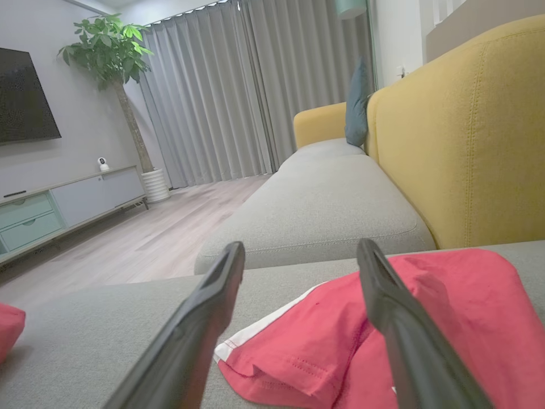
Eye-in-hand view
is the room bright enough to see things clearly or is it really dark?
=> it's bright enough to see the room clearly.
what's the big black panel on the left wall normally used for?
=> watching shows and videos
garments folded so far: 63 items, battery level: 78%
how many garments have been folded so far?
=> 63 items have been folded so far.
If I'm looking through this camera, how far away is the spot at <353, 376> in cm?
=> Around 16 cm.
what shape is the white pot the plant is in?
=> it's roughly cylindrical, with ridges around it.
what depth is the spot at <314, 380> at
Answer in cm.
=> That's 17 cm.
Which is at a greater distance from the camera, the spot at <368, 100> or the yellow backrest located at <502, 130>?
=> Looks like the spot at <368, 100>.
